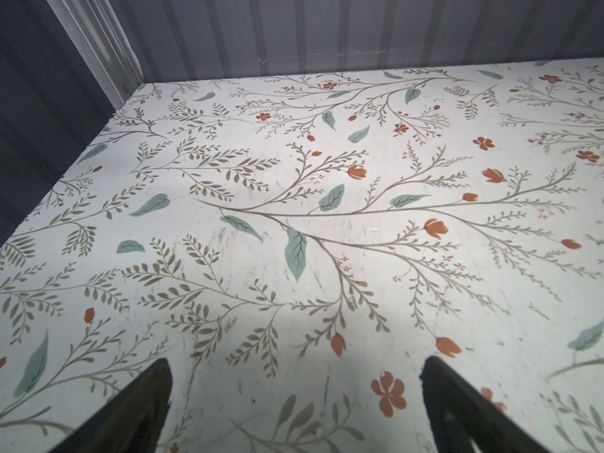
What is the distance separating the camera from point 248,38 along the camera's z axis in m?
0.347

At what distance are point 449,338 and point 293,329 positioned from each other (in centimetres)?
8.4

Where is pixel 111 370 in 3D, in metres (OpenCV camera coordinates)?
(-0.106, 0.075, 0.138)

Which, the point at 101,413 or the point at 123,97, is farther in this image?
the point at 123,97

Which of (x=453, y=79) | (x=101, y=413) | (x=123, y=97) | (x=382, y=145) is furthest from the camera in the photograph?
(x=123, y=97)

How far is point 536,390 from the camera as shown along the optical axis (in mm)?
122

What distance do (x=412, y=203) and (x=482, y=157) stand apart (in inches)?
3.24

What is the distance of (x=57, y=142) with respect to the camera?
0.297m

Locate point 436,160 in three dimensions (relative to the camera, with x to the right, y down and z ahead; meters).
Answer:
(0.114, -0.052, 0.219)

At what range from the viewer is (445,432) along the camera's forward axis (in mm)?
83

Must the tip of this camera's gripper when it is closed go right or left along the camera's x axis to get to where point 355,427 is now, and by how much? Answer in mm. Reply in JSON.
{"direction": "right", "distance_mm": 28}

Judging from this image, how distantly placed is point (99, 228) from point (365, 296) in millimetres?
208

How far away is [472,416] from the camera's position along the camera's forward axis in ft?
0.228

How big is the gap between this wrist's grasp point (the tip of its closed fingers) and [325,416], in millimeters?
45

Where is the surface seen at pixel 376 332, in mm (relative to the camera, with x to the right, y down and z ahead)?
(41, 55, 141)

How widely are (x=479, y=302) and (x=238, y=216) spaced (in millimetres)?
166

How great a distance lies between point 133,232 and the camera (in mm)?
194

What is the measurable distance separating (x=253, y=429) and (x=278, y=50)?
1.310 feet

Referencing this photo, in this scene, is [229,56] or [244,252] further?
[229,56]

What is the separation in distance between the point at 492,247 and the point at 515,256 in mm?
13

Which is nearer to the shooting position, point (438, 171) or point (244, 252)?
point (244, 252)

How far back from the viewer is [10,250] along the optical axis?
7.55 inches

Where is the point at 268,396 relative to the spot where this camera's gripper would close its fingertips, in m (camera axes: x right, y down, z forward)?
(-0.014, 0.029, 0.033)

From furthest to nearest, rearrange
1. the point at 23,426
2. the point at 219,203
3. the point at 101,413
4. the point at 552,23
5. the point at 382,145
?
the point at 552,23 → the point at 382,145 → the point at 219,203 → the point at 23,426 → the point at 101,413

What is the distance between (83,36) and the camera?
0.320 metres

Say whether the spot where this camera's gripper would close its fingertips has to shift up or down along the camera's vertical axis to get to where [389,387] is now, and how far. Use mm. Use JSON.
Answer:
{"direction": "down", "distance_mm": 23}

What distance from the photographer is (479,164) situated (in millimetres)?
213
